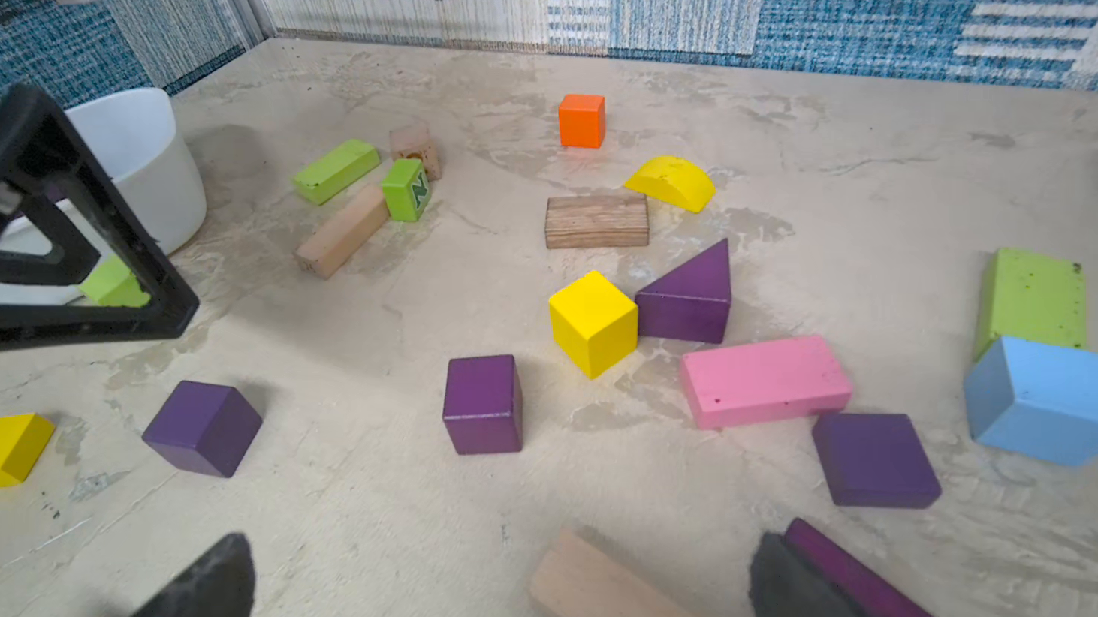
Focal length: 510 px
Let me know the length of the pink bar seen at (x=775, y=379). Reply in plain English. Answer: The estimated length of the pink bar seen at (x=775, y=379) is 6.5 cm.
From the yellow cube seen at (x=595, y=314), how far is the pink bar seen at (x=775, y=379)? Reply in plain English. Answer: As the crow flies, the yellow cube seen at (x=595, y=314) to the pink bar seen at (x=775, y=379) is 7.9 cm.
